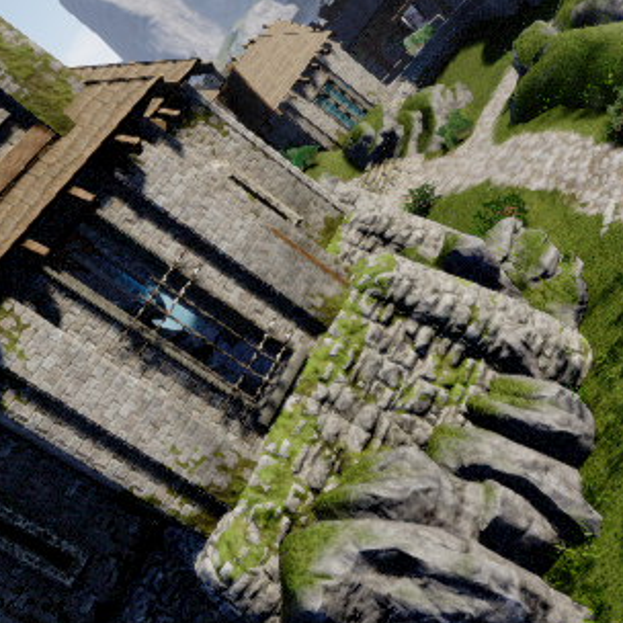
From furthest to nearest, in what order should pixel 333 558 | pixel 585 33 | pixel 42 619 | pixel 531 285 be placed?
pixel 585 33, pixel 531 285, pixel 42 619, pixel 333 558

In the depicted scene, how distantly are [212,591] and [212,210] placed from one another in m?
6.75

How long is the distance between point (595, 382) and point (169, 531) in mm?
9495

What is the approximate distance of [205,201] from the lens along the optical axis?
12820 mm

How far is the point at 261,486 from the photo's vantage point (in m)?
12.1

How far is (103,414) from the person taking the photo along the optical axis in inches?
448

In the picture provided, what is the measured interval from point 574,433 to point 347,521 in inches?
186

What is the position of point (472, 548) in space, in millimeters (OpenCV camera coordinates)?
(2700, 3869, 11384)

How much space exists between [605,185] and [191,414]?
12545 mm

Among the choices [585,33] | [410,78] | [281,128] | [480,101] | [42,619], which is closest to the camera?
[42,619]

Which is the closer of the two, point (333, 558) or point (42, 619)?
point (333, 558)

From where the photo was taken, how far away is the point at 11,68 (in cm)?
1203

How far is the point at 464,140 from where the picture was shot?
94.4 ft

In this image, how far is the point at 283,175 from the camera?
1737cm

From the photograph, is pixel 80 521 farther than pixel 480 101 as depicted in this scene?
No

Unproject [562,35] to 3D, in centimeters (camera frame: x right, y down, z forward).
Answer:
(888, -978, 2200)

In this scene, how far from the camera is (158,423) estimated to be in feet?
38.5

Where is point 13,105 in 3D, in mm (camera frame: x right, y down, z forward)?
(-5427, -3799, 11733)

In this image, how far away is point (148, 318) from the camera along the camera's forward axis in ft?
47.3

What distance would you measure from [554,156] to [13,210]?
15760mm

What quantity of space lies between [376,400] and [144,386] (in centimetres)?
446

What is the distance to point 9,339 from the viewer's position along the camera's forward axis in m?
10.9

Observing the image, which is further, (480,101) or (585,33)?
(480,101)
